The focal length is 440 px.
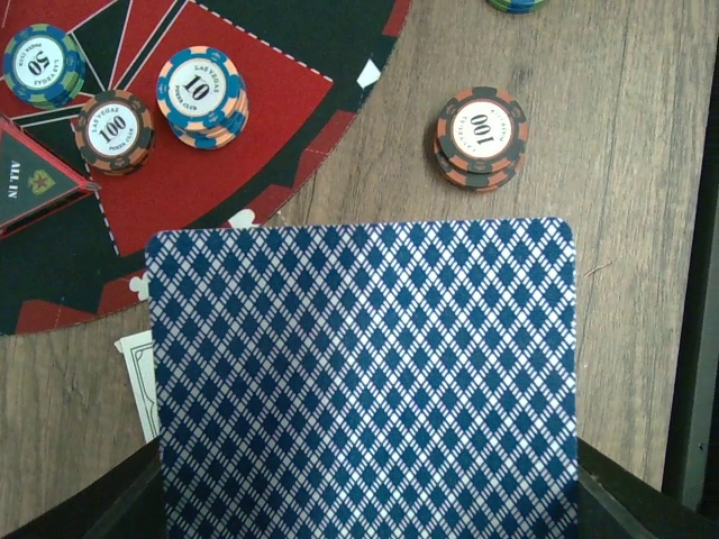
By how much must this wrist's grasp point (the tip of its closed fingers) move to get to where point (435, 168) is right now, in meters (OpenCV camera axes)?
(0.034, -0.085, 0.117)

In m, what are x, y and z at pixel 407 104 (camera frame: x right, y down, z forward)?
(0.021, -0.082, 0.214)

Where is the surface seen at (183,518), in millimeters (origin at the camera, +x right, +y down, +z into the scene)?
(-27, 37, 65)

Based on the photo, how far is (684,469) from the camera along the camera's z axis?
0.198 meters

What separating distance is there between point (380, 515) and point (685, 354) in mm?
203

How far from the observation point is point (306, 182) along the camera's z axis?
21.6 cm

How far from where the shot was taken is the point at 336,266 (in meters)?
0.063

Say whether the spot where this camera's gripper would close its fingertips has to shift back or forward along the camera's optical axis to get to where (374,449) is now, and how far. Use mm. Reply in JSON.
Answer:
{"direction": "back", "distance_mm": 33}

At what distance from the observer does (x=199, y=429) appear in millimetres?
63

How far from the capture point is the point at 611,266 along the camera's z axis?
0.669 feet

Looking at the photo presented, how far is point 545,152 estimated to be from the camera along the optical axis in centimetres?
20.8

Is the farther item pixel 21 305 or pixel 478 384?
pixel 21 305

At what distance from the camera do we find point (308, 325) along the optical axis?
0.205 ft

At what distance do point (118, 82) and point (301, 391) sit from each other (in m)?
0.232

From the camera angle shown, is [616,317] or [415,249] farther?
[616,317]

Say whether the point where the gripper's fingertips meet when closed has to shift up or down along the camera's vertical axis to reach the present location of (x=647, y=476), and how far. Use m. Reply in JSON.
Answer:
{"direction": "down", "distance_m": 0.058}

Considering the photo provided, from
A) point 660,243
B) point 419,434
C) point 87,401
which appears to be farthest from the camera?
point 87,401

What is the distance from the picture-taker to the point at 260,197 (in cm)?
21.7

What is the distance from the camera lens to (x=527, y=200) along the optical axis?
20.8 centimetres

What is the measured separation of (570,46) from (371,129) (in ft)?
0.338

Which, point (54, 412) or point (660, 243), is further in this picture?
point (54, 412)

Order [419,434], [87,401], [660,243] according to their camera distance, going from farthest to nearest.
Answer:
[87,401] → [660,243] → [419,434]

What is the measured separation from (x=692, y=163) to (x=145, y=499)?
0.808 feet

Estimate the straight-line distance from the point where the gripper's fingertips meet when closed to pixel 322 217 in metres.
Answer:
0.137

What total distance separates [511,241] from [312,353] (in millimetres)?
32

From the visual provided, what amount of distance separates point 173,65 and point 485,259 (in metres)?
0.202

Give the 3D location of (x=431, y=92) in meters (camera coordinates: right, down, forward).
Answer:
(0.033, -0.088, 0.213)
